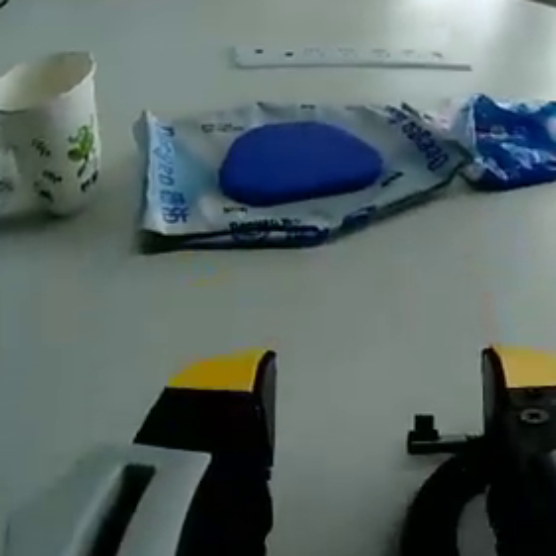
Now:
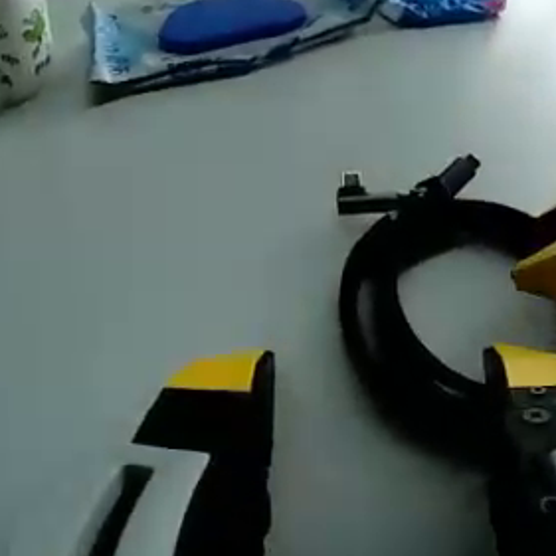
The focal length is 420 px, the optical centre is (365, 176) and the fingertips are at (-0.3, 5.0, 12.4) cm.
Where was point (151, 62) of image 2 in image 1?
[210, 212]
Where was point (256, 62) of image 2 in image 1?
[328, 233]
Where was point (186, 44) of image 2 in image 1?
[250, 191]
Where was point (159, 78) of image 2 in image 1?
[219, 237]
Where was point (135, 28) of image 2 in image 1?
[194, 154]
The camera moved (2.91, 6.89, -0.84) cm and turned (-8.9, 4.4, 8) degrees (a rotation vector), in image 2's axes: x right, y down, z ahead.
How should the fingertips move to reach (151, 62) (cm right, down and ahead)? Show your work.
Same point in image 1: (210, 212)
Lens distortion: too large to triangulate
Estimated depth: about 22.7 cm
Right of the camera: about -13.2 cm
Down from the camera: about -7.0 cm
From the fingertips = (right, down, depth) - fingertips = (-13.2, -7.0, 22.7) - (-0.3, 5.0, 12.4) = (-12.9, -12.0, 10.3) cm
Would closing now pinch that exact spot? no
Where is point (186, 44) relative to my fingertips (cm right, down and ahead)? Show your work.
Same point in image 1: (250, 191)
Lens distortion: too large to triangulate
Estimated depth: about 24.3 cm
Right of the camera: about -11.5 cm
Down from the camera: about -8.5 cm
From the fingertips = (right, down, depth) - fingertips = (-11.5, -8.5, 24.3) - (-0.3, 5.0, 12.4) = (-11.2, -13.5, 11.9) cm
Would closing now pinch that exact spot? no
